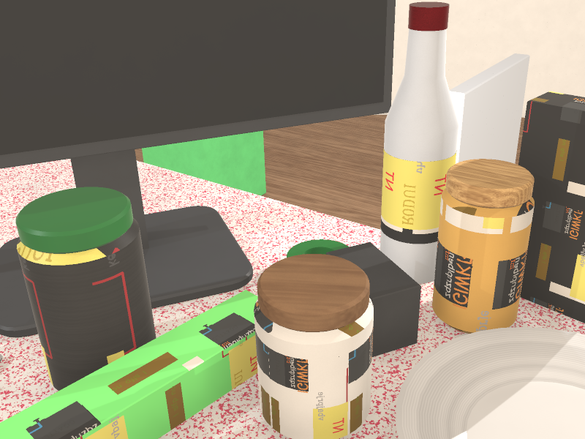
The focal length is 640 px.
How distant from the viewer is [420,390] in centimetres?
41.8

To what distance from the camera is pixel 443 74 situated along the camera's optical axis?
0.499 metres

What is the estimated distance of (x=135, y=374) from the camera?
15.90 inches

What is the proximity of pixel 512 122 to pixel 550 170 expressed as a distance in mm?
1789

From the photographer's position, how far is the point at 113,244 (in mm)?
400

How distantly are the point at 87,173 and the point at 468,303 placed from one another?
1.113 ft

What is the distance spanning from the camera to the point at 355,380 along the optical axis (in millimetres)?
381

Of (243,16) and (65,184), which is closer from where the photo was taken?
(243,16)

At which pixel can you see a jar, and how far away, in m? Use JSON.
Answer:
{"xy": [482, 244], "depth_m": 0.452}

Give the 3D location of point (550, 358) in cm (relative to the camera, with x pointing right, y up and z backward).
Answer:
(18.2, -9.8, -44.9)

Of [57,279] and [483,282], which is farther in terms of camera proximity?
[483,282]

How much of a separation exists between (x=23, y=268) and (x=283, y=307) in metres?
0.173

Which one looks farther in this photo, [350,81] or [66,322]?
[350,81]

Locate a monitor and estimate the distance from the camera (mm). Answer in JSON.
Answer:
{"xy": [171, 93], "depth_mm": 547}

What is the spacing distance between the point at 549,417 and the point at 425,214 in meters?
0.187

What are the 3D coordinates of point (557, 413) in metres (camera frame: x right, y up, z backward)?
(0.171, -0.125, -0.410)

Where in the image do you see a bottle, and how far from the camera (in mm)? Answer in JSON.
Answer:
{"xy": [418, 146], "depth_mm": 504}

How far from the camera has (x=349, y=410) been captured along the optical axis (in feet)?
1.274

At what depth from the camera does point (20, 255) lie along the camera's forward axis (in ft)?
1.309

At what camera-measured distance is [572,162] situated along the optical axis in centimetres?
46.5
